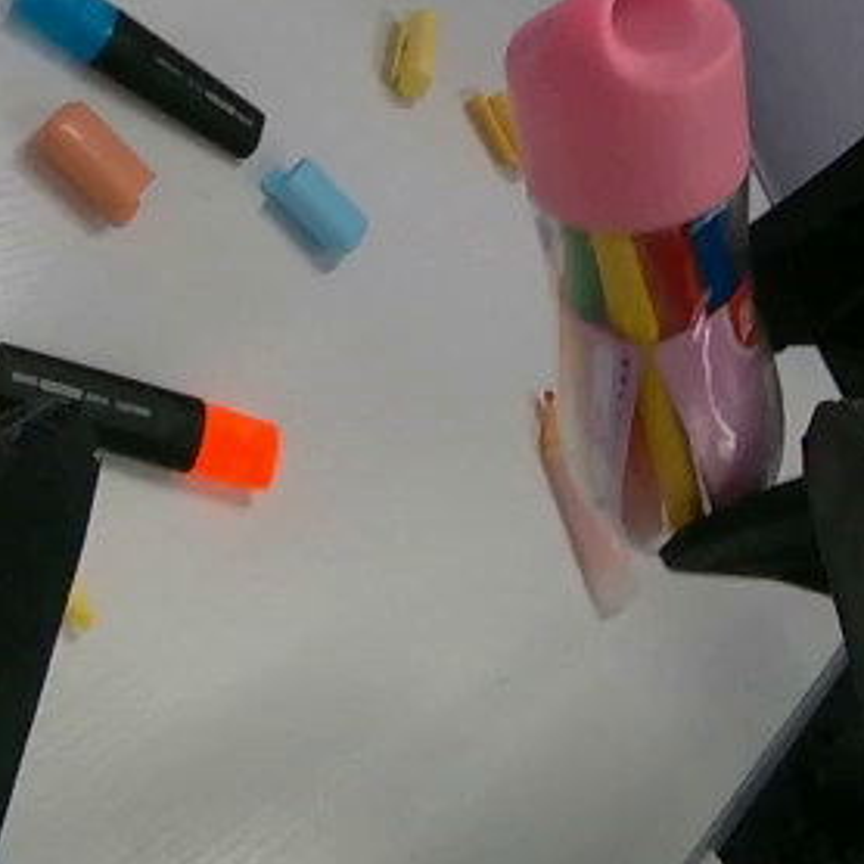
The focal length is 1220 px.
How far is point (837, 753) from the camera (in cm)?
60.8
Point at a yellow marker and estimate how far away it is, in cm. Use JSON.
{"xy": [411, 54], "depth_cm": 57.0}
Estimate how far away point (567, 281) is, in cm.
23.1
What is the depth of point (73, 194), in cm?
43.2
